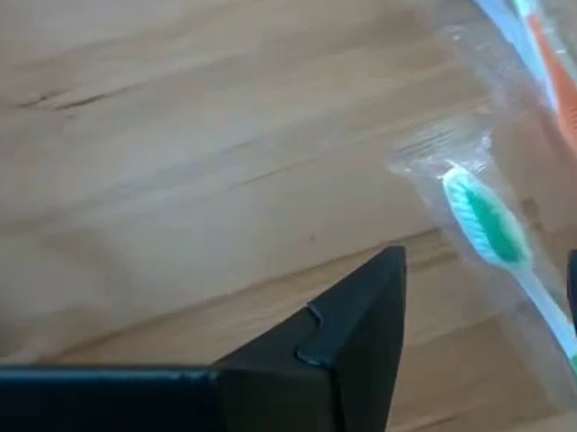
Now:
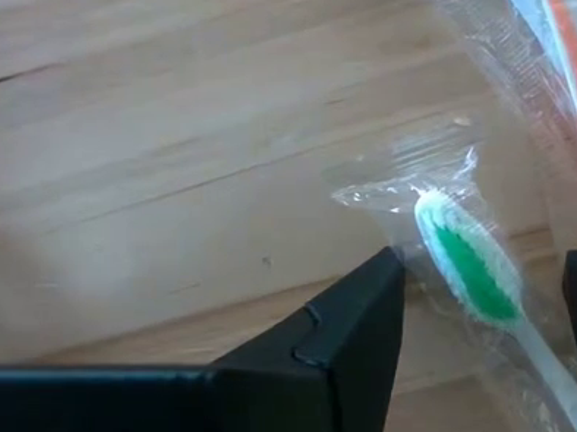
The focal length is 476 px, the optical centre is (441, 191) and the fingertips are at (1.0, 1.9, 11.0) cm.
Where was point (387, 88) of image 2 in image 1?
[412, 92]
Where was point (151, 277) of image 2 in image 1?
[217, 256]
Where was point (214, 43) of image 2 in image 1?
[269, 64]
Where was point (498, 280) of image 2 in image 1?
[508, 231]
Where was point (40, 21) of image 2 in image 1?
[124, 53]
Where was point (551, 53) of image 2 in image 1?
[533, 66]
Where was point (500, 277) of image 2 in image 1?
[510, 230]
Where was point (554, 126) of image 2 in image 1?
[536, 120]
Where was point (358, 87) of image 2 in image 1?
[389, 92]
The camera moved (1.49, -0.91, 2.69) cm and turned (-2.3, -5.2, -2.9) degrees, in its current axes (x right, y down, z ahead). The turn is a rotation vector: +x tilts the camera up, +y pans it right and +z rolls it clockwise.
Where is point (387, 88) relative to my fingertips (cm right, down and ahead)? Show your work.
Same point in image 1: (412, 92)
Lens distortion: small
Without the rotation = (412, 92) rotated by (2.3, 5.2, 2.9) degrees = (461, 72)
Parallax in x = 461 - 387 = 74 px
Pixels from centre = 461 - 441 = 20 px
Depth = (focal length · move right - pixels from centre · move ahead) / parallax = (476 · 1.49 - 20 · 2.69) / 74 = (709.24 - 53.8) / 74 = 655.44 / 74 = 8.9 cm
Right of the camera = (x - centre x) · depth / focal length = (387 - 441) · 8.9 / 476 = -1.0 cm
Down from the camera = (y - centre y) · depth / focal length = (88 - 191) · 8.9 / 476 = -1.9 cm
Offset = (right, down, depth) - fingertips = (-1.0, -1.9, 8.9) - (1.0, 1.9, 11.0) = (-2.0, -3.8, -2.1) cm
Between the fingers? no
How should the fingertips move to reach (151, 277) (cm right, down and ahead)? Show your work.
Same point in image 1: (217, 256)
Lens distortion: small
Without the rotation = (217, 256) rotated by (2.3, 5.2, 2.9) degrees = (266, 225)
Parallax in x = 266 - 151 = 115 px
Pixels from centre = 266 - 441 = -175 px
Depth = (focal length · move right - pixels from centre · move ahead) / parallax = (476 · 1.49 - (-175) · 2.69) / 115 = (709.24 - (-470.75)) / 115 = 1179.99 / 115 = 10.3 cm
Right of the camera = (x - centre x) · depth / focal length = (151 - 441) · 10.3 / 476 = -6.3 cm
Down from the camera = (y - centre y) · depth / focal length = (277 - 191) · 10.3 / 476 = 1.9 cm
Offset = (right, down, depth) - fingertips = (-6.3, 1.9, 10.3) - (1.0, 1.9, 11.0) = (-7.3, 0.0, -0.7) cm
Between the fingers? no
